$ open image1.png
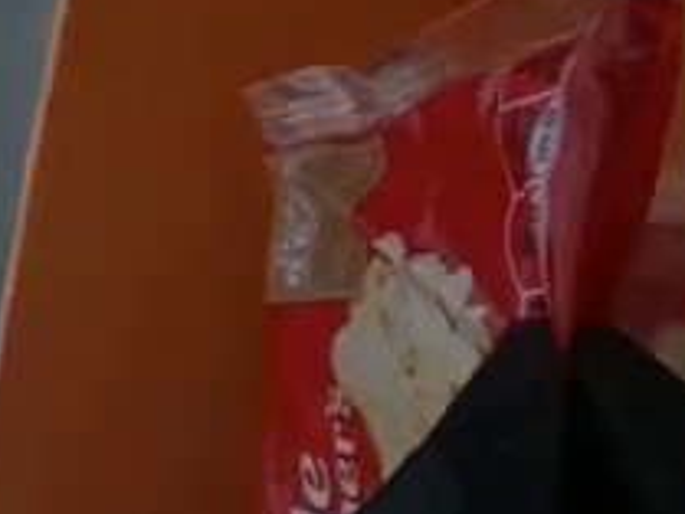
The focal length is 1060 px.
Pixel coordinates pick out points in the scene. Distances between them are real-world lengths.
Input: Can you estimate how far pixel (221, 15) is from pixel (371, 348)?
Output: 3.6 inches
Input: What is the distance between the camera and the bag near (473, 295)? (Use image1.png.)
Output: 4.7 inches
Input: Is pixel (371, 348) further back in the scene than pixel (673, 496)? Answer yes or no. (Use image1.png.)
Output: Yes
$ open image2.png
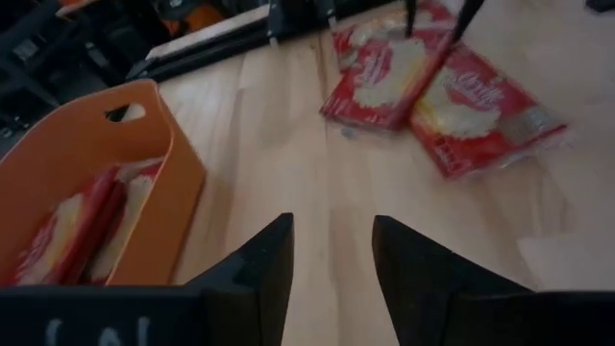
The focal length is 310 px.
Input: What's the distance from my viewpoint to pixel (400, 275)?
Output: 3.2 inches
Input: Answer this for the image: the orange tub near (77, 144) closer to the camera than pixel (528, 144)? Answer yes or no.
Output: No
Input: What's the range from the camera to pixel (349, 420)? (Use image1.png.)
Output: 5.5 inches
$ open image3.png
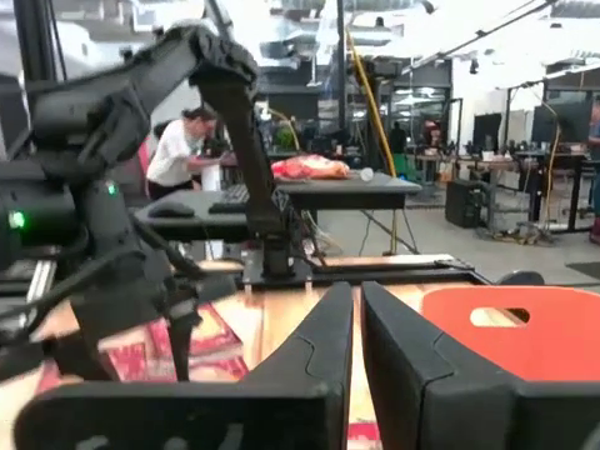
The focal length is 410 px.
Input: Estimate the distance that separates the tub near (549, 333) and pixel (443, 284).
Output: 14.1 inches
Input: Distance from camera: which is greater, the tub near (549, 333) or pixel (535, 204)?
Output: Pixel (535, 204)
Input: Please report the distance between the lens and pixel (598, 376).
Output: 14.0 inches
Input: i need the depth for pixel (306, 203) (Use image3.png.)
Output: 40.0 inches
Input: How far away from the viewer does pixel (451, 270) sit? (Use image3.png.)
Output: 30.4 inches
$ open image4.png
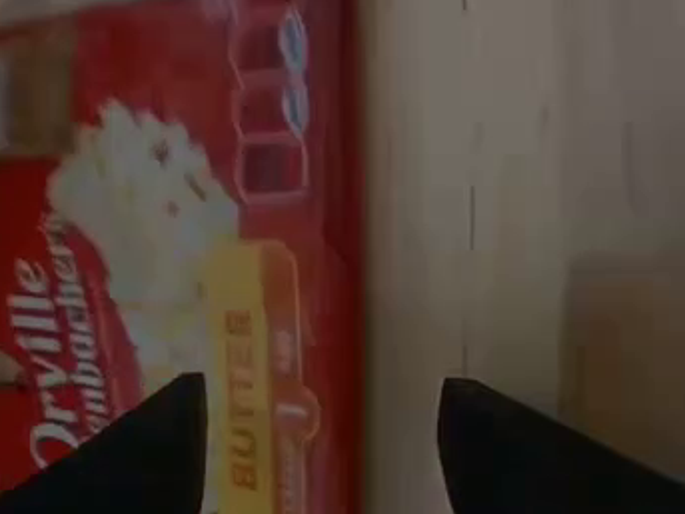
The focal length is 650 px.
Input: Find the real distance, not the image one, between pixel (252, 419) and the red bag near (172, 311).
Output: 1.1 inches
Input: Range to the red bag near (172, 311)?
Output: 5.0 inches
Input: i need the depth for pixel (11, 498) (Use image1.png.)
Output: 7.5 inches
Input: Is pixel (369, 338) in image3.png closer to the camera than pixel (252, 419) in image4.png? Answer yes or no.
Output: Yes
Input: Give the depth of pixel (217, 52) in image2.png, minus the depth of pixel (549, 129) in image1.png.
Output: 18.8 inches
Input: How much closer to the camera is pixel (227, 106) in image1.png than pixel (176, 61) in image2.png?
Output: 16.3 inches
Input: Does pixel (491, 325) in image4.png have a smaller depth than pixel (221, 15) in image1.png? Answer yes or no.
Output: Yes
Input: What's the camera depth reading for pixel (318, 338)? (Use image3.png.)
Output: 2.8 inches
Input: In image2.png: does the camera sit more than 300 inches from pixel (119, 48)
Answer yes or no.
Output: No
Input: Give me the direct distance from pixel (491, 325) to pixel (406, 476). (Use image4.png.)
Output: 1.2 inches
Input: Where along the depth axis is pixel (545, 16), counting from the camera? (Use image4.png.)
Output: 3.8 inches
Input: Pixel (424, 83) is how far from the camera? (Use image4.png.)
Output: 4.1 inches
